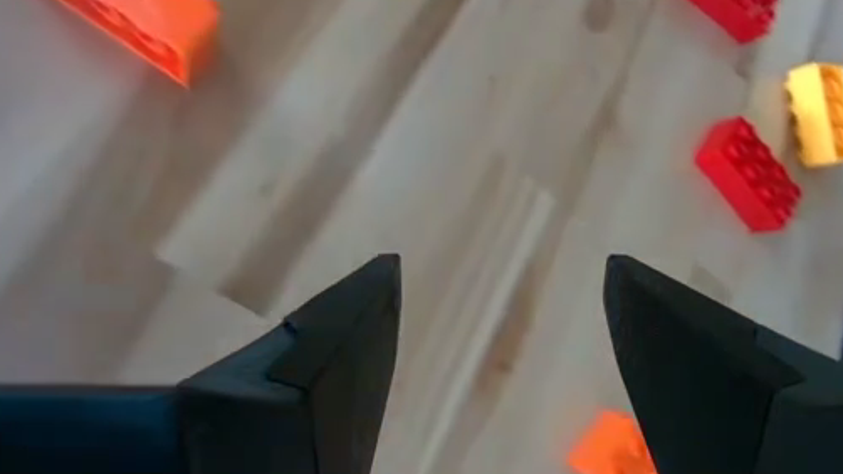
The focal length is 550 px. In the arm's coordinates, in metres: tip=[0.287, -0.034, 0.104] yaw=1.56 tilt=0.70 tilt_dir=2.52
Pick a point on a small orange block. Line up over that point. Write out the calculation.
Small orange block: at (610, 459)
Spot straight below the gripper: (354, 294)
Offset right in the picture ≈ 0.108 m
Offset up in the picture ≈ -0.069 m
Picture right, in the arm's axes = (cos(yaw), sin(yaw)) = (cos(1.56), sin(1.56)) = (0.011, 1.000)
Picture up, in the arm's axes = (-sin(yaw), cos(yaw)) = (-1.000, 0.011)
Move = offset right * picture right + offset up * picture up = 0.108 * (0.011, 1.000) + (-0.069) * (-1.000, 0.011) = (0.070, 0.107) m
Goal = tip + move = (0.287, -0.034) + (0.070, 0.107) = (0.357, 0.073) m
Distance to move = sqrt(0.070^2 + 0.107^2) = 0.128 m
Lined up already (within 0.02 m)? 0.128 >= 0.02, so no
